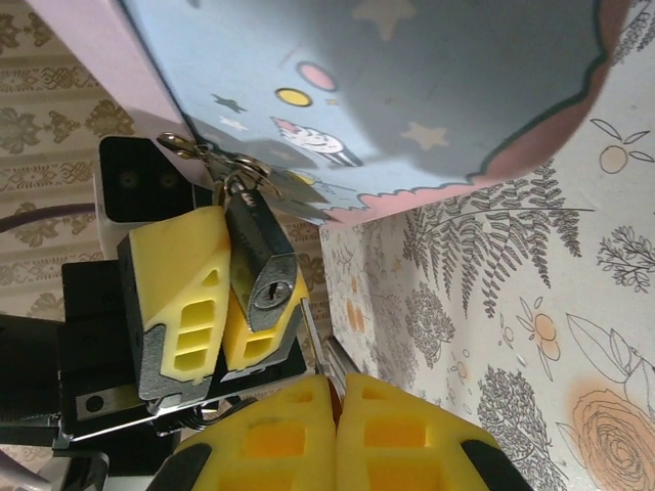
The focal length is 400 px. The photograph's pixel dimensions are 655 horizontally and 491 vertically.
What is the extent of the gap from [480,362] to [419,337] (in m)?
0.078

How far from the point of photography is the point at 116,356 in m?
0.160

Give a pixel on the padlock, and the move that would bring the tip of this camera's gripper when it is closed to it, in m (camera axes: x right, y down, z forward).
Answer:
(262, 268), offset (-0.018, -0.030, 0.008)

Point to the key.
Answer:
(315, 336)

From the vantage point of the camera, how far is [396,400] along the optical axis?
0.077 m

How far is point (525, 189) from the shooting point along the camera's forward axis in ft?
0.486

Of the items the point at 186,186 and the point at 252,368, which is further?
the point at 186,186

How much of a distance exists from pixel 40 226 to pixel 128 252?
608mm

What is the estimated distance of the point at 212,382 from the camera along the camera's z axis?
160mm

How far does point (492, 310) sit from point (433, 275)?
5.9cm

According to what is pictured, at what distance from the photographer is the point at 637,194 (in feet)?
0.347

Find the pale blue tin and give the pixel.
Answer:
(409, 82)

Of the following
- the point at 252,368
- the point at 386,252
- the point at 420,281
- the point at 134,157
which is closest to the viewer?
the point at 252,368

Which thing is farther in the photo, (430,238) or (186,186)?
(430,238)

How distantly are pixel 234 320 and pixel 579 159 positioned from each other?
12.3 cm

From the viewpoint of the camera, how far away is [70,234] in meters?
0.616

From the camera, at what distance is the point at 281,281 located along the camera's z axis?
0.109 meters

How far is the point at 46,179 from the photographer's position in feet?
1.984

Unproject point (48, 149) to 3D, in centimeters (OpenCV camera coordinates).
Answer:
(-43.0, -14.5, 60.2)

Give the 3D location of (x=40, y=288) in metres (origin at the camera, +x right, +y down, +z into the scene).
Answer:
(-0.452, 0.068, 0.615)
